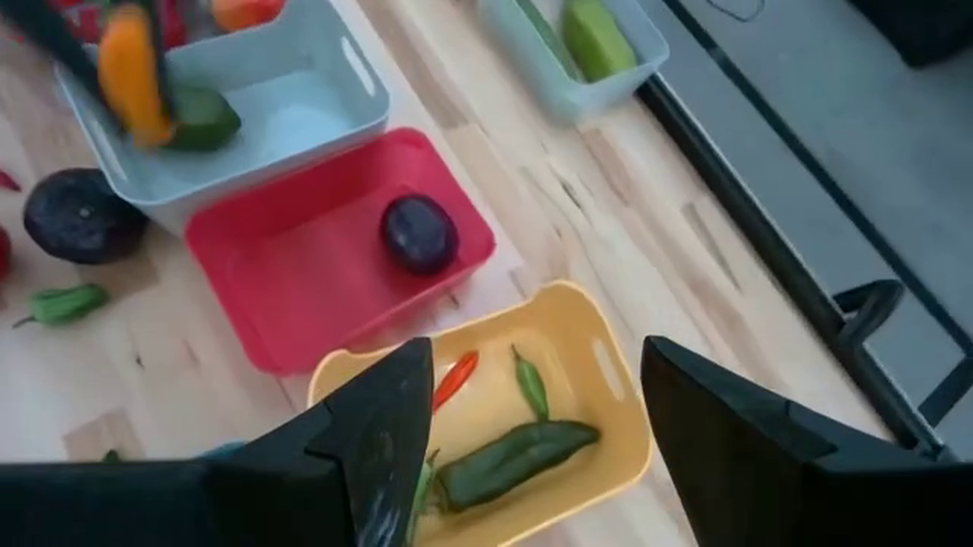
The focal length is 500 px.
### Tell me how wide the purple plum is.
6.4 centimeters.

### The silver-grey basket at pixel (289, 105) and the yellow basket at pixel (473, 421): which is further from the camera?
The silver-grey basket.

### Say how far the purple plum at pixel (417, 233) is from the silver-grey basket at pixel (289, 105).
19.1 centimeters.

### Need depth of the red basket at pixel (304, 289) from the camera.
38.9 centimeters.

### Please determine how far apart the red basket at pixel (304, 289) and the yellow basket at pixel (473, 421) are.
16.8 centimeters.

